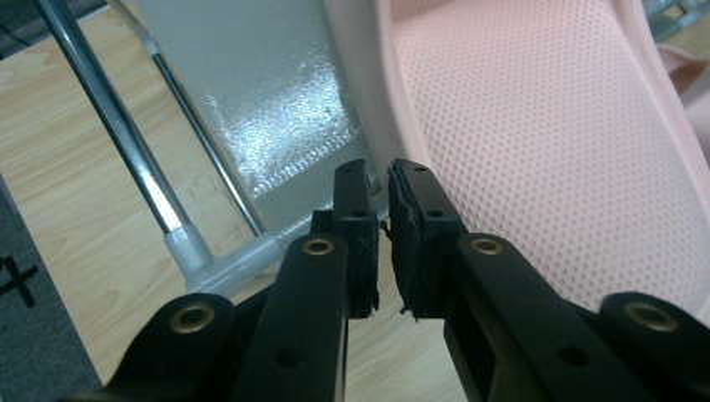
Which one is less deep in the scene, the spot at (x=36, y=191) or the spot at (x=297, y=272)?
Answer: The spot at (x=297, y=272).
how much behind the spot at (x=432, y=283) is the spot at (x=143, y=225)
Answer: 22.4 cm.
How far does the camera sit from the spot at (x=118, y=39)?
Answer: 34.2 cm.
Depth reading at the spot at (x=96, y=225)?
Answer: 31.0 cm.
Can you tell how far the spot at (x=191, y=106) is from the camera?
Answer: 33.3 cm.
